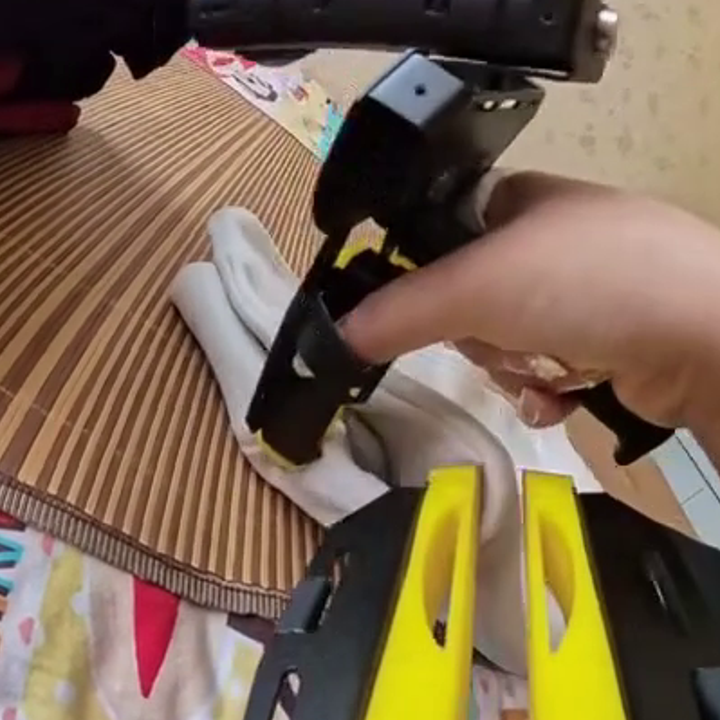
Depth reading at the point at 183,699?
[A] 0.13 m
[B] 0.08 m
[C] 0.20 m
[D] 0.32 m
[C]
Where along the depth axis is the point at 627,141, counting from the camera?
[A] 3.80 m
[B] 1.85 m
[B]
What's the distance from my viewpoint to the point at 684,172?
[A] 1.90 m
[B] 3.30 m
[A]
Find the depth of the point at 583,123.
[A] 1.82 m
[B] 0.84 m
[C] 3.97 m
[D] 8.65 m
[A]
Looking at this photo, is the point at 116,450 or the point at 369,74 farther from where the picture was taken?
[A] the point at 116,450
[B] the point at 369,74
[B]
